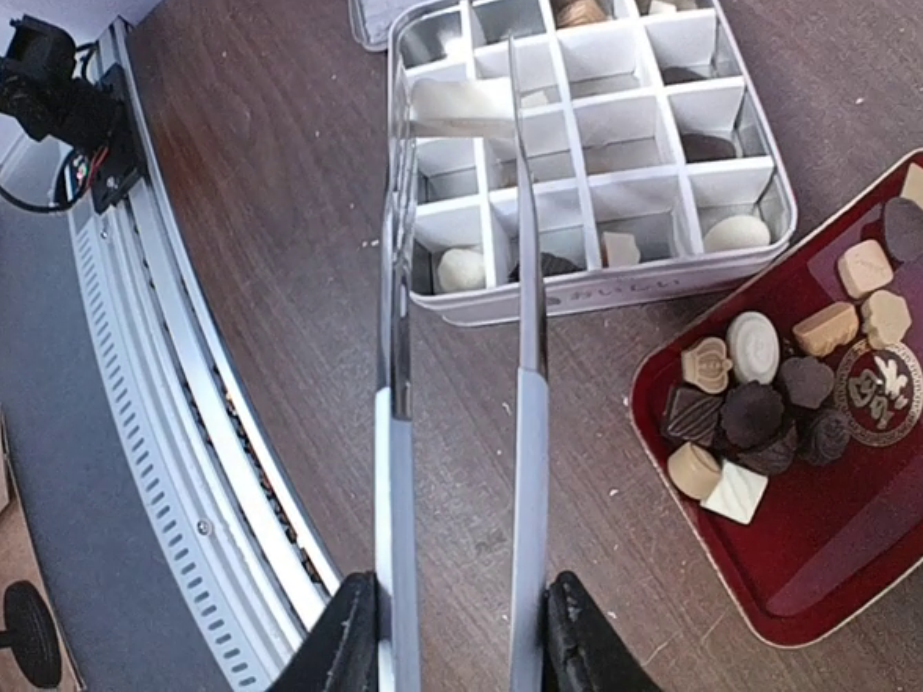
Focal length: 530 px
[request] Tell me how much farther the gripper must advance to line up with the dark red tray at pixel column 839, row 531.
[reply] I'd say 7.6 centimetres.
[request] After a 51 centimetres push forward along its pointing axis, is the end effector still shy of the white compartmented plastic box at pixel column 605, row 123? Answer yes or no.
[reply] no
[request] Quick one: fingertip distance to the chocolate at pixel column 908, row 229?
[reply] I estimate 26.8 centimetres.
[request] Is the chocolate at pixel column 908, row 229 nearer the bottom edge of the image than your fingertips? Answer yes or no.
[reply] No.
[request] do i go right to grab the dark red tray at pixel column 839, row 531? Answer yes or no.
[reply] yes
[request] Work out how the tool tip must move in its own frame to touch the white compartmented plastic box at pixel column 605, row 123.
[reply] Go 7.4 centimetres right, 7.3 centimetres up and 20.6 centimetres forward.
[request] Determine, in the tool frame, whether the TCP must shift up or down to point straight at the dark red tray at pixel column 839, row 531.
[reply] For pointing at the dark red tray at pixel column 839, row 531, the required vertical shift in the gripper's frame is down.
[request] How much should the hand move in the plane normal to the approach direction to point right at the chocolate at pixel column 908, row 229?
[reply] The alignment correction needed for the chocolate at pixel column 908, row 229 in the gripper's frame is 22.6 centimetres right and 4.5 centimetres up.
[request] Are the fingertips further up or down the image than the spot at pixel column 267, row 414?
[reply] The fingertips are further down in the image.
